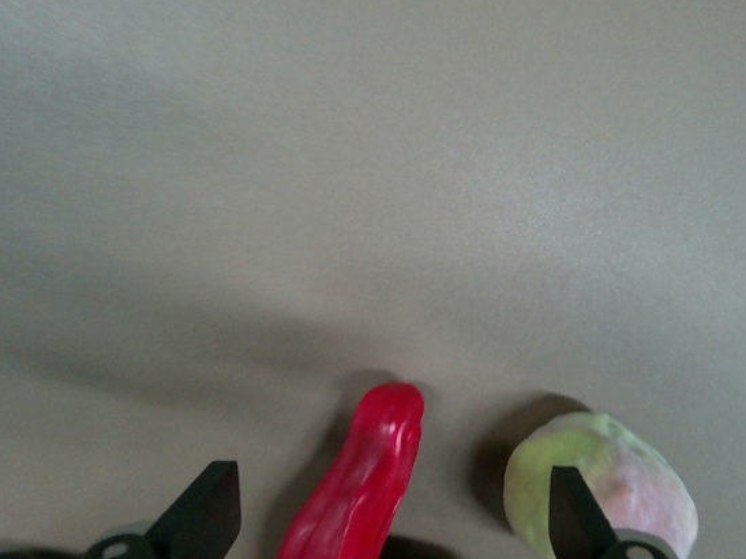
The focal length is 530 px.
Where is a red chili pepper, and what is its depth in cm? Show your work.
Location: (334, 539)
Edge pixels: (315, 492), (392, 520)
Apparent size = sqrt((392 - 315)^2 + (520 - 492)^2) = 82 px
Physical size: about 3.2 cm
Distance = focal length * physical size / apparent size = 530 * 3.2 / 82 = 20.7 cm
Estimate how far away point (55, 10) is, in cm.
17.7
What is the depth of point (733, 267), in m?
0.24
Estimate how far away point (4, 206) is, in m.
0.19
